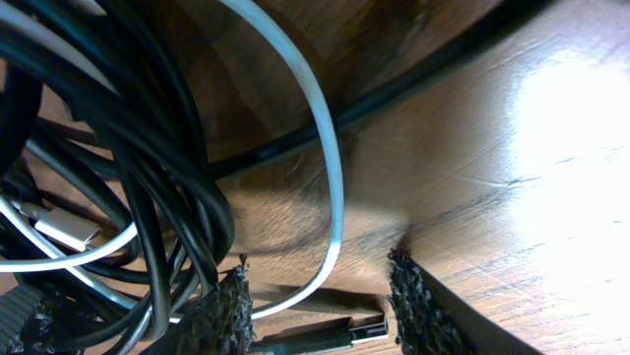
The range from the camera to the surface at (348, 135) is 0.069 m.
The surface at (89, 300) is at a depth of 0.110 m.
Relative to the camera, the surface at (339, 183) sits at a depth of 0.070 m.
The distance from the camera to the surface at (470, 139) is 0.063 m.
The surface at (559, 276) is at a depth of 0.081 m.
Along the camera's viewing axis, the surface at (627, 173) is 0.060 m out.
